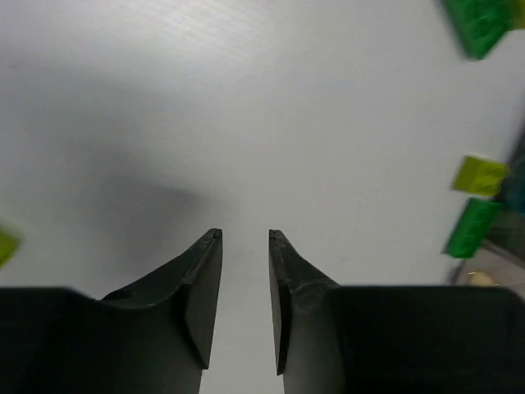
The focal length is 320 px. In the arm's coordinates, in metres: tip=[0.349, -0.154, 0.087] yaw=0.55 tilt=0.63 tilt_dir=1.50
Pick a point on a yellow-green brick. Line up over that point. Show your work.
Yellow-green brick: at (481, 176)
Where the gripper would land: (206, 186)
Error right in the picture: about 0.237 m
Error up in the picture: about -0.015 m, ignoring height (the point only appears above the landing spot because of the viewpoint)
Picture right, in the arm's axes = (cos(yaw), sin(yaw)) = (cos(0.55), sin(0.55)) = (0.853, 0.523)
Picture up, in the arm's axes = (-sin(yaw), cos(yaw)) = (-0.523, 0.853)
Move = error right * picture right + error up * picture up = 0.237 * (0.853, 0.523) + (-0.015) * (-0.523, 0.853) = (0.210, 0.111) m
Target = tip + move = (0.349, -0.154) + (0.210, 0.111) = (0.559, -0.043) m
Length of the move = sqrt(0.210^2 + 0.111^2) = 0.238 m
Lined up to begin with (within 0.02 m)? 0.238 >= 0.02, so no
